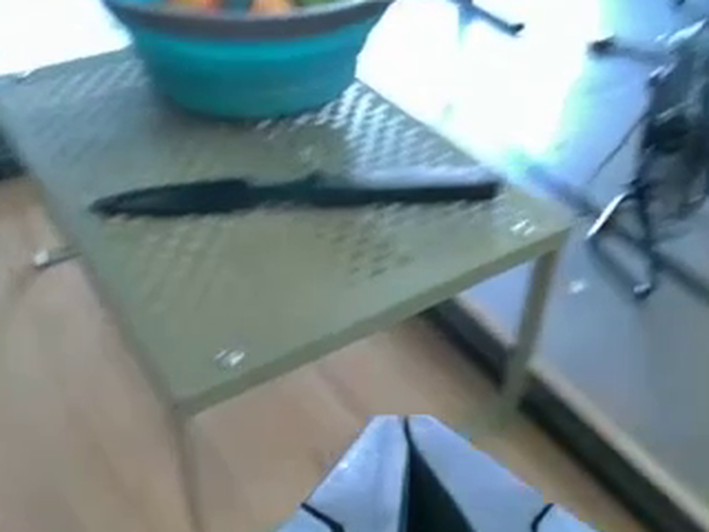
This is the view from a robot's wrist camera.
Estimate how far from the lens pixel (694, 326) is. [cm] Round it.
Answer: About 181 cm.
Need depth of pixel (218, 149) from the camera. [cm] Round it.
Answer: About 42 cm.
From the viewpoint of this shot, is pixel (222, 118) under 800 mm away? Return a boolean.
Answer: True
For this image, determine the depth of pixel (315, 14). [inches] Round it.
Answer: About 15 in.
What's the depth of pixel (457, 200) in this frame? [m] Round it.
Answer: About 0.40 m.
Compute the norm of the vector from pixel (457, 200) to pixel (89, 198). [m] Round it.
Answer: About 0.20 m.
